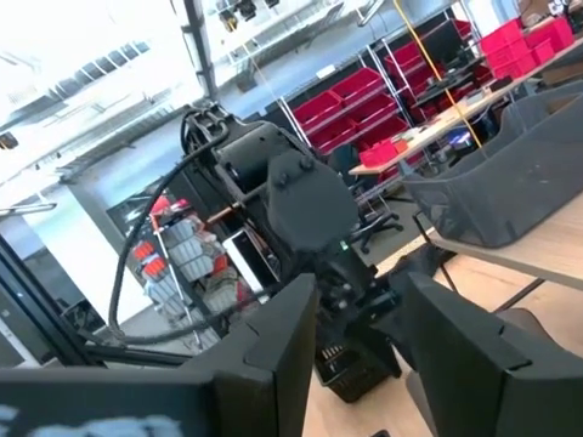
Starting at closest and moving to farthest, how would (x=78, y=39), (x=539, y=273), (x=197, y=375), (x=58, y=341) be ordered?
(x=197, y=375), (x=539, y=273), (x=58, y=341), (x=78, y=39)

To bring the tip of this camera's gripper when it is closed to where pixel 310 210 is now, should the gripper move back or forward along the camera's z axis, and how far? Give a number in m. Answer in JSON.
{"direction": "forward", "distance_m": 0.189}

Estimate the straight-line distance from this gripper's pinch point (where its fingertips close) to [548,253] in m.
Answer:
0.269

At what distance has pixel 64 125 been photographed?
393.0 cm

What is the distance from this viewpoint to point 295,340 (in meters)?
0.070

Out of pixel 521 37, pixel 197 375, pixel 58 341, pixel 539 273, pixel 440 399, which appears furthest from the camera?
pixel 521 37

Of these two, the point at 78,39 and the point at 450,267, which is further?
the point at 78,39

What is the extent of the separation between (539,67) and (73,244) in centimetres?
476.1

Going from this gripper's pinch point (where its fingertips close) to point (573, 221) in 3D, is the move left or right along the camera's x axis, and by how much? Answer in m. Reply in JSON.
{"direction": "right", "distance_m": 0.223}

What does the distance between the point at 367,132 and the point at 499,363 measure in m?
3.860

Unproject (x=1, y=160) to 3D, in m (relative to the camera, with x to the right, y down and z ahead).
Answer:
(-2.710, -0.542, 3.883)

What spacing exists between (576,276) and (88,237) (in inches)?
196.99

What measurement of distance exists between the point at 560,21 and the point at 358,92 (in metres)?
1.757

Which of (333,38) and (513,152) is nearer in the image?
(513,152)

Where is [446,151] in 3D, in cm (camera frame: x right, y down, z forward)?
(138.4, -60.1, 341.0)

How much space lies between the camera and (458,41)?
3.403 m

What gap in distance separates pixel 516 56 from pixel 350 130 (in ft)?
5.407

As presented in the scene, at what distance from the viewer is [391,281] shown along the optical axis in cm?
34.7

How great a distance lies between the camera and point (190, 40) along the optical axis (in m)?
3.085

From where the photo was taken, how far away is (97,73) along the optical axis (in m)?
3.521

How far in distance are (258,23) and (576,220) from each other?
4.195 m

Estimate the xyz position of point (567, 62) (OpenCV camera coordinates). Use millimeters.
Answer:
(2165, -1224, 2904)

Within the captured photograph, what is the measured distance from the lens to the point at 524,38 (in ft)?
7.938

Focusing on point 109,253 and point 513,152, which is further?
point 109,253

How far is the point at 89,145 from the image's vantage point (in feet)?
13.654

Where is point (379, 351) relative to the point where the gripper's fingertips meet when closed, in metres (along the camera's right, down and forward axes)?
(0.071, 0.116, 0.284)

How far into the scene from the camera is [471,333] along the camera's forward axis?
0.067m
